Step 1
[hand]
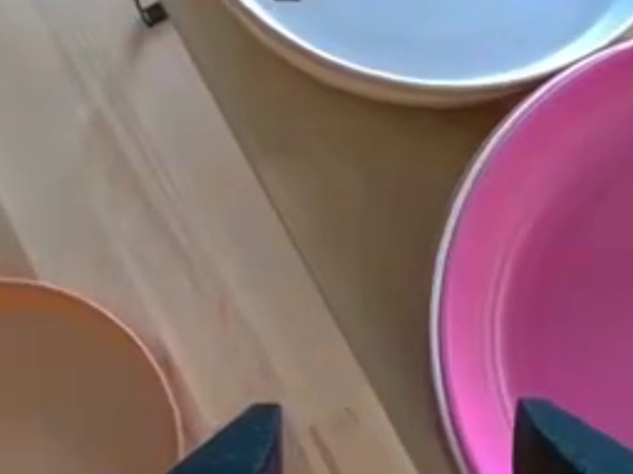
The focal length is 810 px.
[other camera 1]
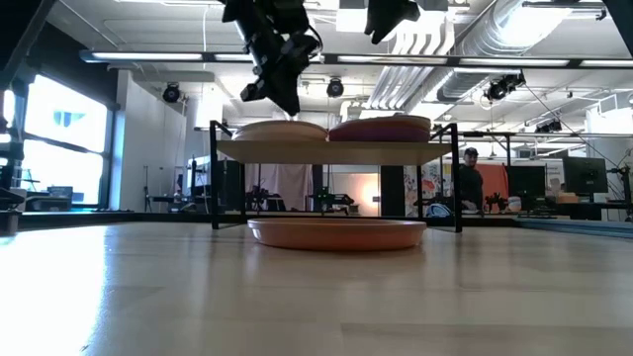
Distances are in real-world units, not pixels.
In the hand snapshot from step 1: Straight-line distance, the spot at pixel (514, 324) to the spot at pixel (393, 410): five centimetres.
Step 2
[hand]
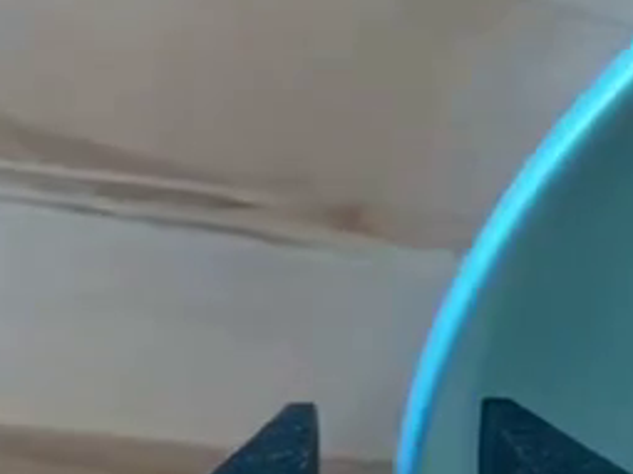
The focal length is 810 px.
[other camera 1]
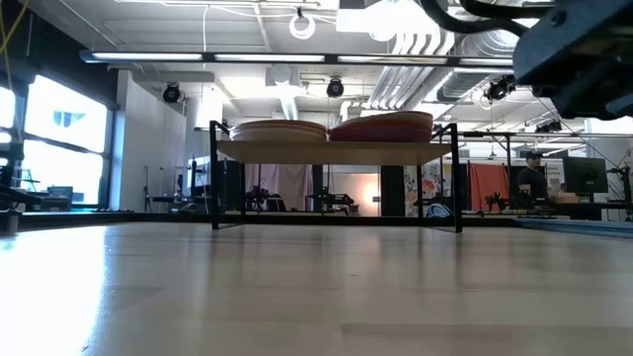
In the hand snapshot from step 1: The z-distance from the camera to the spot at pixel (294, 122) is thirty centimetres.
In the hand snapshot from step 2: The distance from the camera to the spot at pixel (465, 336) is eleven centimetres.
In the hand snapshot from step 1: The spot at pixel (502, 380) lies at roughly twenty-five centimetres from the camera.
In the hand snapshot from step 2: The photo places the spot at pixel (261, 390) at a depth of thirteen centimetres.
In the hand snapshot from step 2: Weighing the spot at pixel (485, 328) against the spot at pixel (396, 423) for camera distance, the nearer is the spot at pixel (485, 328).
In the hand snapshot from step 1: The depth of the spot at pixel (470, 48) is thirty centimetres.
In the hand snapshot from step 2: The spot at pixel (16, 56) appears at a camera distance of eleven centimetres.
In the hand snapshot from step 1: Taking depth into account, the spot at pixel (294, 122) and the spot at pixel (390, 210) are five centimetres apart.
